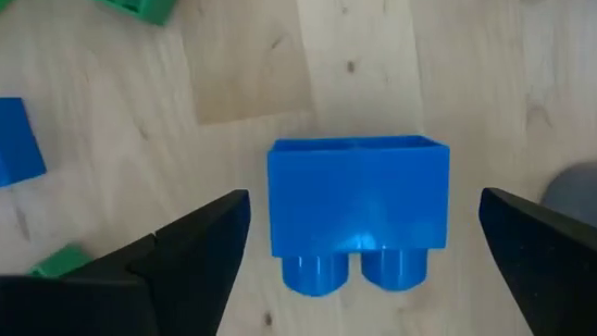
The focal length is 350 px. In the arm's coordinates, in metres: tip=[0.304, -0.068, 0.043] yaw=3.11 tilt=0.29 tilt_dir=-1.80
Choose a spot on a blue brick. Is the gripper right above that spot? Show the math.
Blue brick: pixel (359, 212)
Going straight down, the gripper lands at: (362, 199)
Error right in the picture ≈ -0.002 m
Error up in the picture ≈ -0.004 m
Picture right, in the arm's axes = (cos(yaw), sin(yaw)) = (cos(3.11), sin(3.11)) = (-1.000, 0.032)
Picture up, in the arm's axes = (-sin(yaw), cos(yaw)) = (-0.032, -1.000)
Move = error right × picture right + error up × picture up = -0.002 × (-1.000, 0.032) + (-0.004) × (-0.032, -1.000) = (0.002, 0.004) m
Target = tip + move = (0.304, -0.068) + (0.002, 0.004) = (0.306, -0.064) m
Distance to move = √(0.002² + 0.004²) = 0.004 m
Lined up (within 0.02 m)? 0.004 < 0.02, so yes
